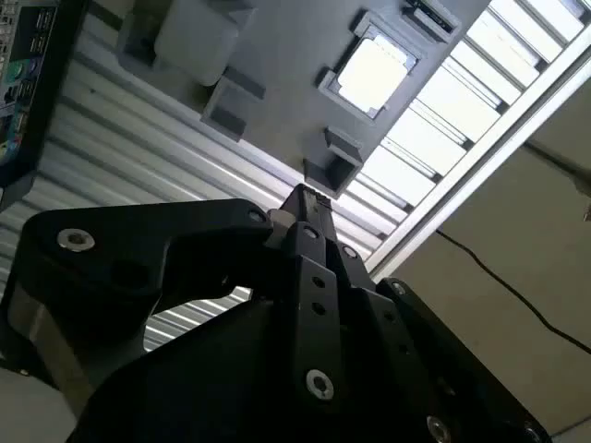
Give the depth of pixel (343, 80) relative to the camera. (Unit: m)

approximately 0.279 m

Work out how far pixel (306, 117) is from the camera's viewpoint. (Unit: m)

approximately 0.308 m

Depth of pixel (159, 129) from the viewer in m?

approximately 0.319 m

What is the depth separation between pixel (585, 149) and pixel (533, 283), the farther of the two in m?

approximately 0.799 m

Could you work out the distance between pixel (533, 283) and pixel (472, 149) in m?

approximately 1.327 m

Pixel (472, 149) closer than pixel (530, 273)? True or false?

true

